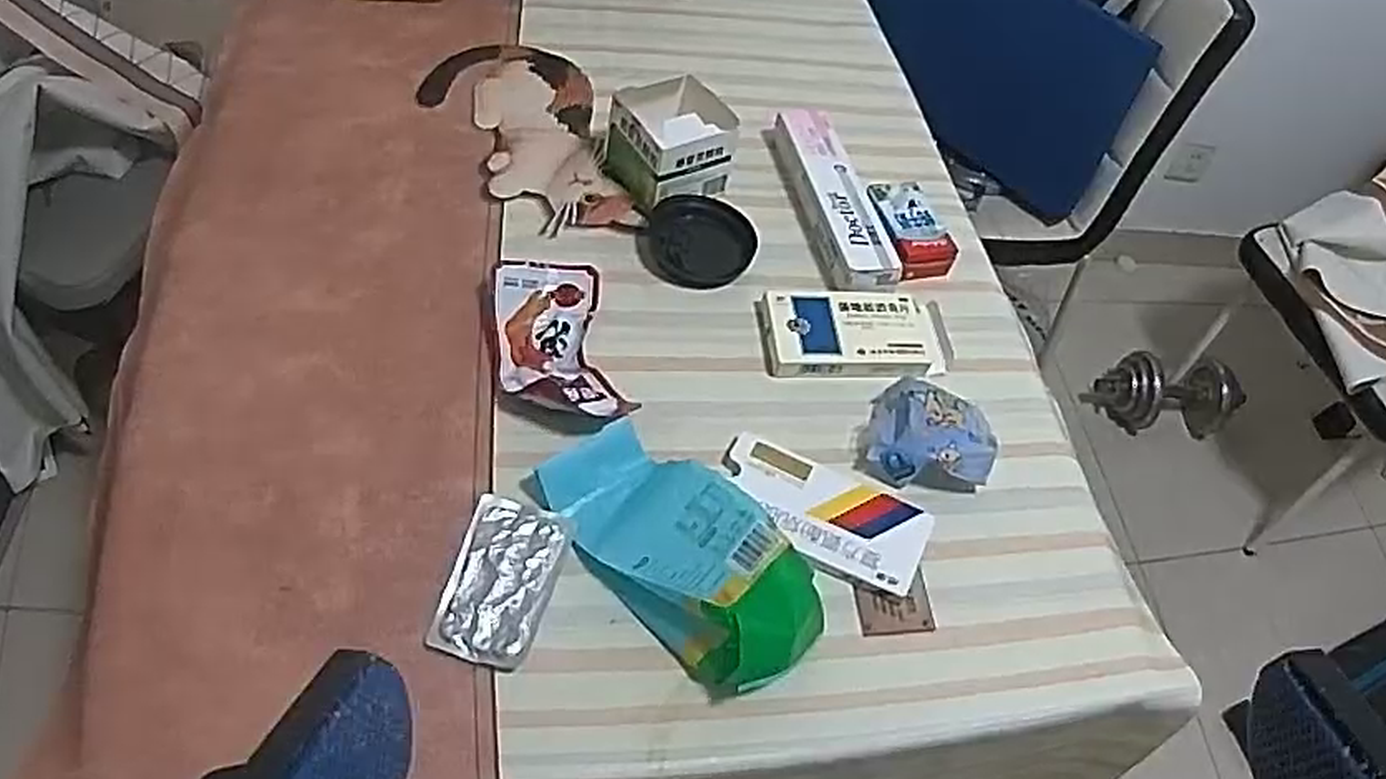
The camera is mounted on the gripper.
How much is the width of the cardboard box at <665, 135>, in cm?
roughly 12 centimetres
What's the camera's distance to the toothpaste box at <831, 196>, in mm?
Approximately 883 millimetres.
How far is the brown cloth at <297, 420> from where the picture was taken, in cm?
61 centimetres or so.
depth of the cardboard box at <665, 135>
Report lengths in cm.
Estimated at 81 centimetres.
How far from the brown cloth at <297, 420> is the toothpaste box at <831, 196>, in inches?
It's about 19 inches.
